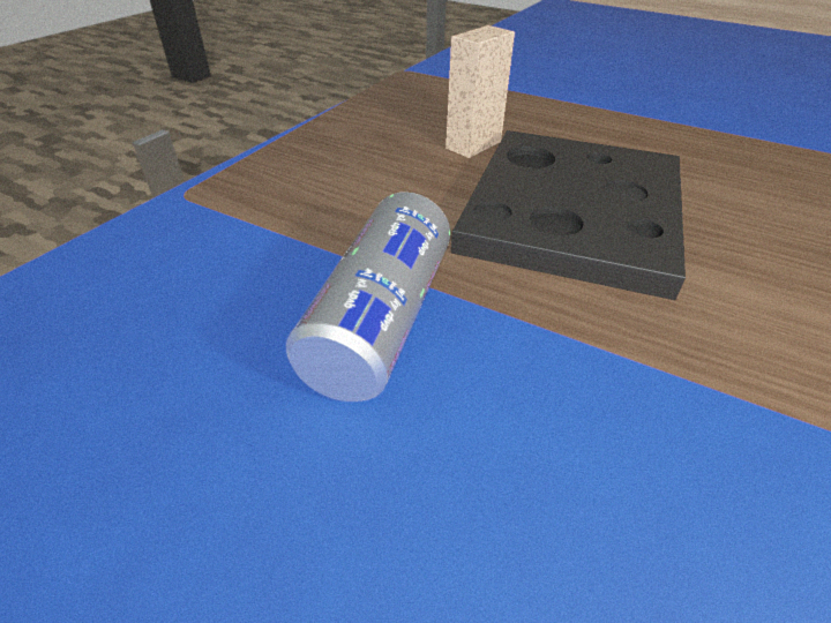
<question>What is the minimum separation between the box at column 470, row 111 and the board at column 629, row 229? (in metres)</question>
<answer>0.01</answer>
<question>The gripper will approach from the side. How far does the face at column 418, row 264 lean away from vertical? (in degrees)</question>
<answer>36</answer>
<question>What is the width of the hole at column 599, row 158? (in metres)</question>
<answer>0.02</answer>
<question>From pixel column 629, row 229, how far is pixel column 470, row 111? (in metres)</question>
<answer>0.17</answer>
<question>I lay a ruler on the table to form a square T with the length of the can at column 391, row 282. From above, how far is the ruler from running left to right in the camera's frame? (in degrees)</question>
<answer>16</answer>
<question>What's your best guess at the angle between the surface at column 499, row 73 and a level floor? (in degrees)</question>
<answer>90</answer>
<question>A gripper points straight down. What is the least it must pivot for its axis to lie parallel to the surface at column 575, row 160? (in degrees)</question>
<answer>90</answer>
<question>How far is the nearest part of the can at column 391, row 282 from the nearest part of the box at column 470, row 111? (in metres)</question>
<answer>0.16</answer>
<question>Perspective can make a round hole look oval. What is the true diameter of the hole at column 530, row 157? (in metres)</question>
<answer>0.04</answer>
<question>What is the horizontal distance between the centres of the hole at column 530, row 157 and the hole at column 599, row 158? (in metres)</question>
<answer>0.06</answer>
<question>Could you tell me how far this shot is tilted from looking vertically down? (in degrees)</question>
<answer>48</answer>
